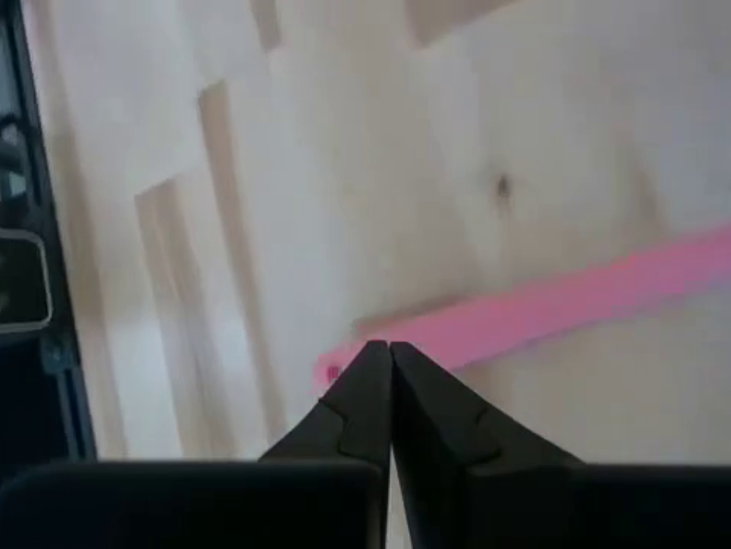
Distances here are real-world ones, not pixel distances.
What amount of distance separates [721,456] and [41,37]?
1.021 ft

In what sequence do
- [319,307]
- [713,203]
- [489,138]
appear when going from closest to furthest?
[713,203] < [489,138] < [319,307]

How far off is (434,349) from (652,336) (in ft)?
0.182

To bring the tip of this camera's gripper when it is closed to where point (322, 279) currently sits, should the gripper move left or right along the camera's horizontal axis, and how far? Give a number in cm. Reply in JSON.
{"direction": "left", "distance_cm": 2.0}

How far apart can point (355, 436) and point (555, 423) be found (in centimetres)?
8.9

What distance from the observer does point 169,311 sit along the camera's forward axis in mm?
195

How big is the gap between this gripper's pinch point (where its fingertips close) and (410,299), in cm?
4.3

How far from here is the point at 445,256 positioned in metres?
0.146

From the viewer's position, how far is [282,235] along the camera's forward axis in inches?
6.73

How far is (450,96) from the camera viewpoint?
145mm

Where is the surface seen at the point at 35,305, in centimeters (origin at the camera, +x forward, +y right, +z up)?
(20.7, -14.3, -1.4)

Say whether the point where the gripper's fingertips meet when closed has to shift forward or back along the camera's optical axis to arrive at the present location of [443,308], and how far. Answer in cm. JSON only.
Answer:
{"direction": "forward", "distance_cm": 3.6}

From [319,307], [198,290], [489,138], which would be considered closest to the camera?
[489,138]

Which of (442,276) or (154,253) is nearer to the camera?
(442,276)

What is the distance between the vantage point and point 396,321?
152 mm

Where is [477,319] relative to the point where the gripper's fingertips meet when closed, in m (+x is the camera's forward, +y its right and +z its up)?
(0.032, 0.026, 0.006)

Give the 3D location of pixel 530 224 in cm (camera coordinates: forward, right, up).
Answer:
(13.5, 4.4, 1.3)

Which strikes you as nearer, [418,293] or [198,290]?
[418,293]

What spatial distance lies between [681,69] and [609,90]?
15 mm

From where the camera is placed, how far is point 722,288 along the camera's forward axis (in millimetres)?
117

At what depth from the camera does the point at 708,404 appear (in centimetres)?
11.8

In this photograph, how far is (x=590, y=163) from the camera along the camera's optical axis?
129 millimetres

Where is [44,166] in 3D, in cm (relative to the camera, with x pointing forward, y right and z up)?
(23.2, -15.6, 5.2)

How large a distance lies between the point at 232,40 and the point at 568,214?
13.4 cm

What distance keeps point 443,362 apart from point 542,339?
0.028 meters

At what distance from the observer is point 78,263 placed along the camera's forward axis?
0.222 m
